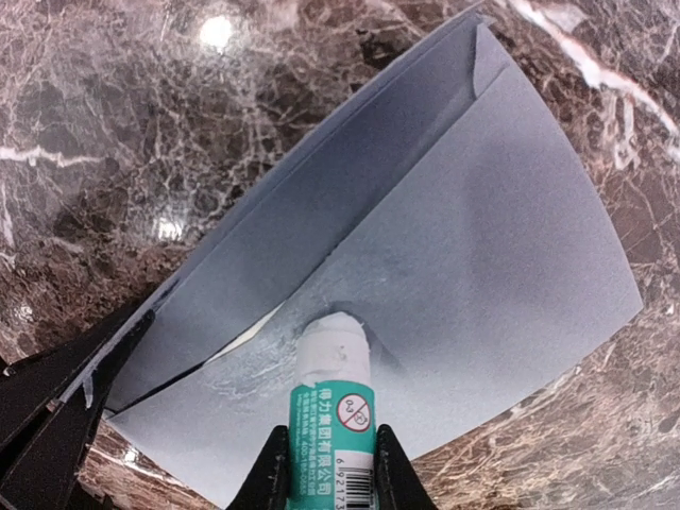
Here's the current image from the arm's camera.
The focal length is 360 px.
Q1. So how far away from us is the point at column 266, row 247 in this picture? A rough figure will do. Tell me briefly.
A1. Its depth is about 10 centimeters.

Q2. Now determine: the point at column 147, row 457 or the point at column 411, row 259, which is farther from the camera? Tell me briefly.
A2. Farther: the point at column 147, row 457

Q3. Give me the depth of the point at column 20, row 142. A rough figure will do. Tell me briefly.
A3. Depth: 10 centimeters.

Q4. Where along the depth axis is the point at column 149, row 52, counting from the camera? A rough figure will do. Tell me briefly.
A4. Depth: 9 centimeters.

